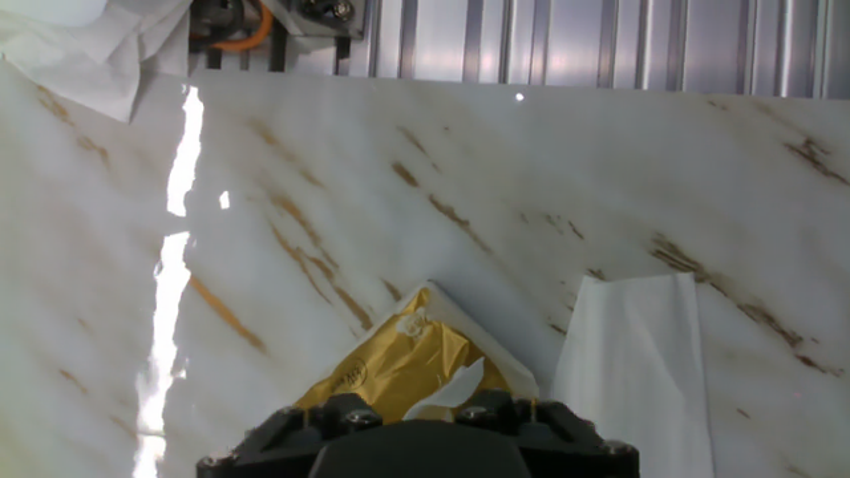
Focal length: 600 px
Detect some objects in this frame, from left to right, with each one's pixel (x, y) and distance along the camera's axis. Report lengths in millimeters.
white paper tissue: [96, 64], 359 mm
gold tissue packet: [428, 357], 320 mm
white paper tissue: [630, 364], 344 mm

